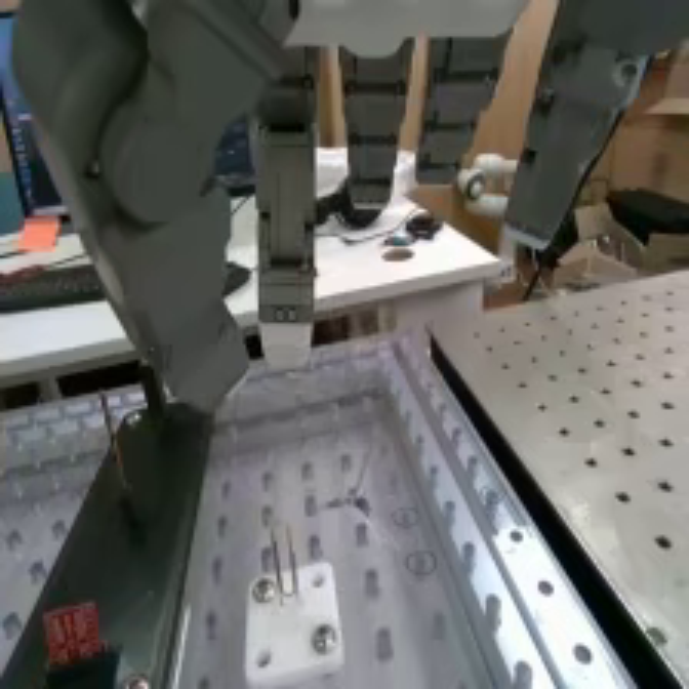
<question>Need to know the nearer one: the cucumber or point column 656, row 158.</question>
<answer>Not in this picture.</answer>
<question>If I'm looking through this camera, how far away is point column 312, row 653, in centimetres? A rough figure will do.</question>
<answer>17</answer>
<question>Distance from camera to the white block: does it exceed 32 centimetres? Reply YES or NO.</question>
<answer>NO.</answer>
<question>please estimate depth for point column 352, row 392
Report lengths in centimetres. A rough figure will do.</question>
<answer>33</answer>
